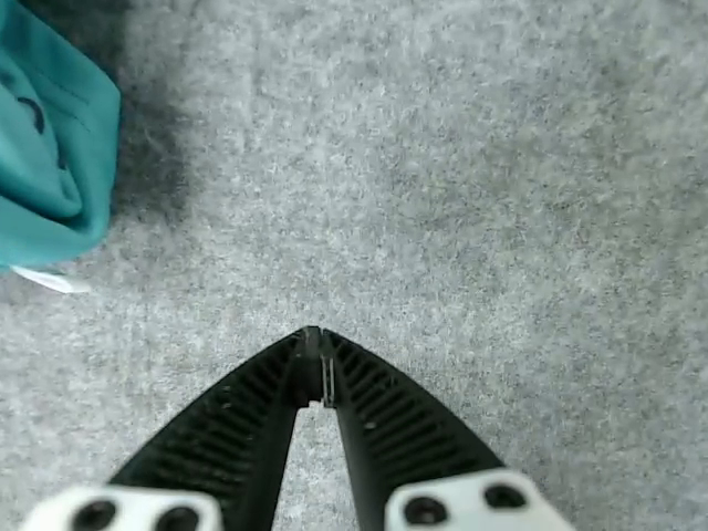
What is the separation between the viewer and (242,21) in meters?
0.163

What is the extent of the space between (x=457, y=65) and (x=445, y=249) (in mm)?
61

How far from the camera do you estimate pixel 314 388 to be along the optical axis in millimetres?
120

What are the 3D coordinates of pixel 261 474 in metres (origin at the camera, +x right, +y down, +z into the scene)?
(-0.013, 0.036, 0.086)

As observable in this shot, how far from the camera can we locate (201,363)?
0.634 feet

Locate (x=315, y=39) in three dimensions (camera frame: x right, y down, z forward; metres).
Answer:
(-0.008, -0.071, 0.164)

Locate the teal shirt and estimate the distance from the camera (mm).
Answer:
(50,155), 132 mm

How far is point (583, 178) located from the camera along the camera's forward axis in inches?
6.72

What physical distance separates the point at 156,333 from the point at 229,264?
4.0cm

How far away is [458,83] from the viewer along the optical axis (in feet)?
0.541

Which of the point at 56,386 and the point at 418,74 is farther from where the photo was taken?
the point at 56,386

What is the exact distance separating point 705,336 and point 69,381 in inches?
9.27

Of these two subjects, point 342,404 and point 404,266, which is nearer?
point 342,404

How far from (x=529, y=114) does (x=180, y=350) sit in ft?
0.492

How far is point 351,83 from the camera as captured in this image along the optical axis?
16.6 centimetres

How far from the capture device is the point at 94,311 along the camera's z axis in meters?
0.187

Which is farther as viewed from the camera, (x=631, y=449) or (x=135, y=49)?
(x=631, y=449)

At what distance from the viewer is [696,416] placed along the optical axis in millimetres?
187
